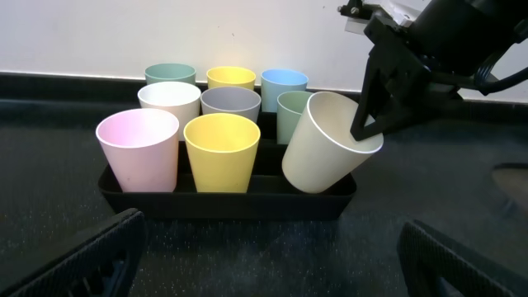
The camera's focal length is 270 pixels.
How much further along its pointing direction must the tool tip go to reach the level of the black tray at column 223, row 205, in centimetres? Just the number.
15.5
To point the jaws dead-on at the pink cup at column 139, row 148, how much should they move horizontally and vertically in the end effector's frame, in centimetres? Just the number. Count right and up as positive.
[-12.0, -3.6]
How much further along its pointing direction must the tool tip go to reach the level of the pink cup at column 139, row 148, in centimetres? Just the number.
14.4
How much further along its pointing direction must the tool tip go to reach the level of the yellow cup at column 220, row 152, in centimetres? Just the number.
15.4
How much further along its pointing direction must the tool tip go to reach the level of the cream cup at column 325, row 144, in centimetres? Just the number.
14.8
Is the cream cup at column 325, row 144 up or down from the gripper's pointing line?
down
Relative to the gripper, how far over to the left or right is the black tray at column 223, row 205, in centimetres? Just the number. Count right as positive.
-4.8
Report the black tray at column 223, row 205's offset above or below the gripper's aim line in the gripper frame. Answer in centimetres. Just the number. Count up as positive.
-10.6
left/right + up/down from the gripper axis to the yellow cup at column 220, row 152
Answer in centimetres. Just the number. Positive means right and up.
[-4.6, -4.2]
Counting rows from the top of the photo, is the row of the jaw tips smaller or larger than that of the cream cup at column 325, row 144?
larger
